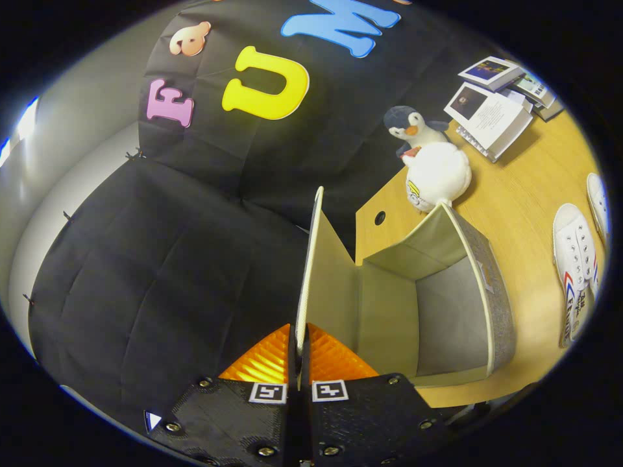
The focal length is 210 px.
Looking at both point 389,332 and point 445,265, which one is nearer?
point 389,332

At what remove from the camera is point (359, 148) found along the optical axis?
29.75 inches

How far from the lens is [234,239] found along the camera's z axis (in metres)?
0.922

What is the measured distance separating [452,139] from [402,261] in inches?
18.27

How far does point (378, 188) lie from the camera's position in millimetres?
893

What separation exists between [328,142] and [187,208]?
28.24 inches

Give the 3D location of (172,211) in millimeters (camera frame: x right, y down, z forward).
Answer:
(-648, -129, 848)

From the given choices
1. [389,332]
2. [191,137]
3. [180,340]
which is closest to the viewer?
[389,332]

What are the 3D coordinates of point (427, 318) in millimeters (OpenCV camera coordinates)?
(229, 186, 339)

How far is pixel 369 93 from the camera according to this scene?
21.78 inches

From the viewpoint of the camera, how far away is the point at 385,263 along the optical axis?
14.45 inches

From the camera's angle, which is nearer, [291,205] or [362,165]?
[362,165]

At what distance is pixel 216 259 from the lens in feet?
2.743

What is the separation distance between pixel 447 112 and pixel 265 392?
0.725 m

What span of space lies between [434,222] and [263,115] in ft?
2.438

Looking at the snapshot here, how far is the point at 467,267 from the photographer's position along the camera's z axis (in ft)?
1.008

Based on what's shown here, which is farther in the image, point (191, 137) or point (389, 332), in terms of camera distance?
point (191, 137)

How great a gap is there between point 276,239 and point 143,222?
657 mm

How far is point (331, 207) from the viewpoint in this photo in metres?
1.051

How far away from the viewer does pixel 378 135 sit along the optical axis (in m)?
0.691

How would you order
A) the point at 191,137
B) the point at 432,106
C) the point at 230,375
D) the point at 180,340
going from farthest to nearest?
the point at 191,137 → the point at 180,340 → the point at 432,106 → the point at 230,375

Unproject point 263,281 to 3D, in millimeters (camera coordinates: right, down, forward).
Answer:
(-204, 238, 878)

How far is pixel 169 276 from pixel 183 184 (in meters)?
0.559
